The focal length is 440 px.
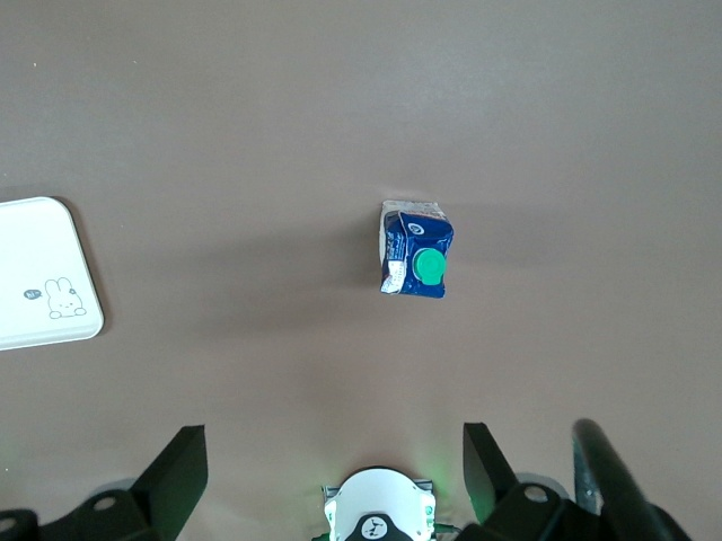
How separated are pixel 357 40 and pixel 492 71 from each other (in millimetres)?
179

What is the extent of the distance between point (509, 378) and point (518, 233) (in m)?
0.23

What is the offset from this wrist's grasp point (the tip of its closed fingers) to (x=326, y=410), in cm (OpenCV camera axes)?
(-4.9, 16.4, 54.0)

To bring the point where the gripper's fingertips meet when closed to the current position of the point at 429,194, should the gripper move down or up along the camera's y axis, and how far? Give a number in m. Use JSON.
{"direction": "up", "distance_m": 0.168}

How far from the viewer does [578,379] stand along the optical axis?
672 millimetres

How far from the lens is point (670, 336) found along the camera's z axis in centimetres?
64.8

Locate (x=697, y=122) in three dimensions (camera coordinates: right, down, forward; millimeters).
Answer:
(438, -197, 566)

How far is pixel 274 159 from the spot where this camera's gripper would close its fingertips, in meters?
0.50

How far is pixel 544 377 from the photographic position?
2.209 ft

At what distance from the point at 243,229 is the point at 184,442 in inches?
20.37

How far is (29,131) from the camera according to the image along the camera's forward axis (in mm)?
601

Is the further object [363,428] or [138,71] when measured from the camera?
[363,428]

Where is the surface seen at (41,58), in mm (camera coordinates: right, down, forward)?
(-428, -285, 575)

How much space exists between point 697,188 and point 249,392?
0.72m

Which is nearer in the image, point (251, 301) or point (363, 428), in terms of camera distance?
point (251, 301)

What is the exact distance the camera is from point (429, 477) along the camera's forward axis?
73.2 centimetres

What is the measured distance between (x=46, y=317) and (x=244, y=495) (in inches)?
17.15

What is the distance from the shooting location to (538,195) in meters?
0.60

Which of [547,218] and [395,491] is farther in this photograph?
[395,491]

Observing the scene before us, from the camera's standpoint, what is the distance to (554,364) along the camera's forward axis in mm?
667

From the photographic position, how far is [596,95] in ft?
1.84

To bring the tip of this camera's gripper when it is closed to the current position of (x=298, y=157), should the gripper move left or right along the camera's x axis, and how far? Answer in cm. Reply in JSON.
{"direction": "left", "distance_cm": 7.8}

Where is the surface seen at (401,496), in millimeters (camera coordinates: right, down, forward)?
(60, 358, 692)

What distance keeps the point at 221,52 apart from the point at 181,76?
0.06 meters

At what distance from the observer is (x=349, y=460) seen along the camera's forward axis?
72.8 cm
